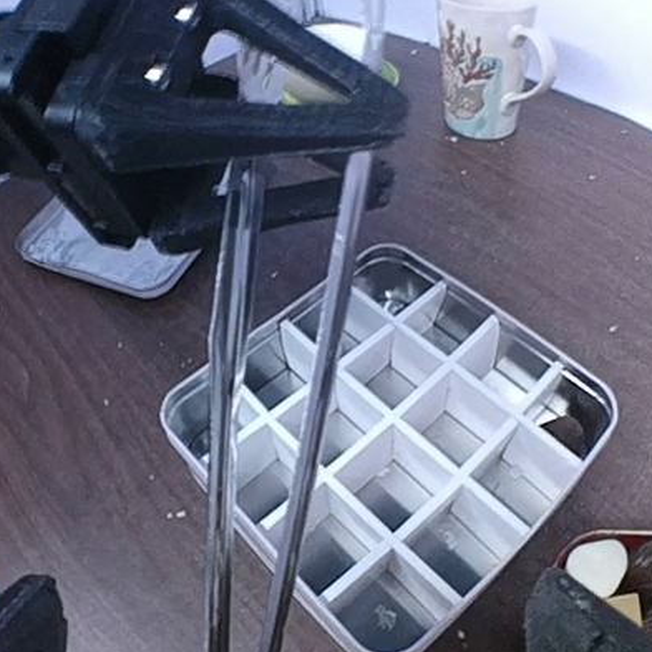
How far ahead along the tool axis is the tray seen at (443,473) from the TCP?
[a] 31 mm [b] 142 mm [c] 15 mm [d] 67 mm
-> b
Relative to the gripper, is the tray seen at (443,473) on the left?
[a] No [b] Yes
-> a
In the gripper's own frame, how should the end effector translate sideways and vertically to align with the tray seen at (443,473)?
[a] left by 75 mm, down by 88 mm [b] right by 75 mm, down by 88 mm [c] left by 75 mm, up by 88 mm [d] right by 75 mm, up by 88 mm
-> b
